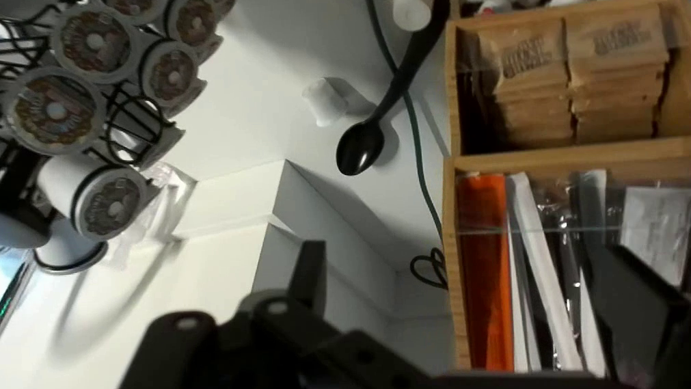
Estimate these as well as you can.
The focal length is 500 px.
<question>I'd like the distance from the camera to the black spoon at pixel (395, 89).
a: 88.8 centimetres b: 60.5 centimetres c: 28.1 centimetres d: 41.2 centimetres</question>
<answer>b</answer>
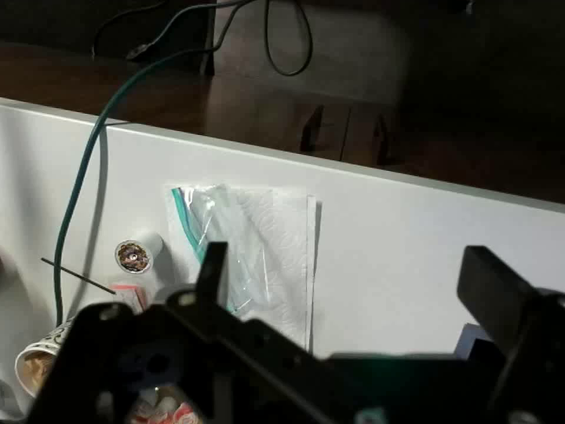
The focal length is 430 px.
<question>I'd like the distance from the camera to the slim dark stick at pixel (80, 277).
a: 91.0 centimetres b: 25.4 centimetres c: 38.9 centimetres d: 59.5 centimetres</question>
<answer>d</answer>
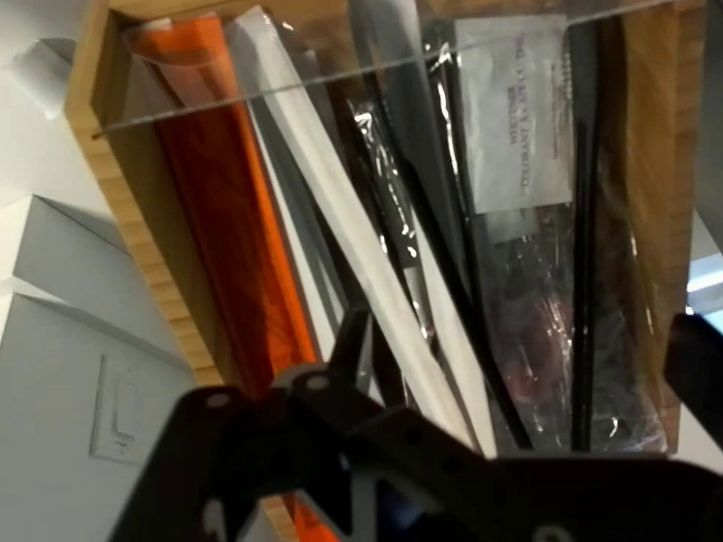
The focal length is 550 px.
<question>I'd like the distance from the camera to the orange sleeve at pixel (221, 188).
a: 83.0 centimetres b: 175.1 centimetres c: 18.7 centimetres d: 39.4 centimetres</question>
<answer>c</answer>
